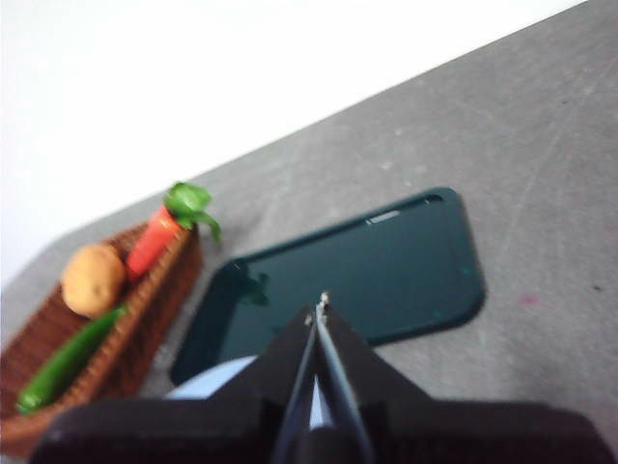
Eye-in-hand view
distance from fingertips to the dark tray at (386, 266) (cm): 24.0
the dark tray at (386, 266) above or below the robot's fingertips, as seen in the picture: above
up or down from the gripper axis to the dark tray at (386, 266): down
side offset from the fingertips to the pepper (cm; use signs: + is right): -23.8
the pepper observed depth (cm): 41.8
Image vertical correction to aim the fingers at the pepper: down
